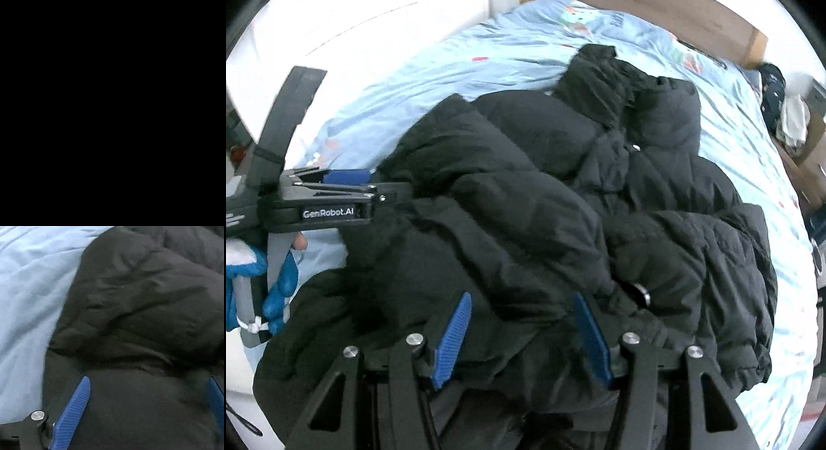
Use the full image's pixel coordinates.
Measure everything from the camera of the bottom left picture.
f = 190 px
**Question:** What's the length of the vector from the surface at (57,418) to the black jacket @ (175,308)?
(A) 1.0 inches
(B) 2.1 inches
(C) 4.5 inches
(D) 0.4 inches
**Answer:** (C)

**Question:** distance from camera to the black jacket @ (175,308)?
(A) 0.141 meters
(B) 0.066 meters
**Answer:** (A)

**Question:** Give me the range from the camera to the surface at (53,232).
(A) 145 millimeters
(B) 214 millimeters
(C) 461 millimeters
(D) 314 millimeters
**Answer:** (D)

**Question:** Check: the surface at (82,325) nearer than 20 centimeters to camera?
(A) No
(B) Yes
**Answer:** (B)

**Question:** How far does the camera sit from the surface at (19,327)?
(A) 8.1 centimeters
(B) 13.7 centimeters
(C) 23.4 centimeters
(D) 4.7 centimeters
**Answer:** (C)

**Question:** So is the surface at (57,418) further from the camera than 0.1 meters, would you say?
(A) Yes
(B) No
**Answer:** (B)

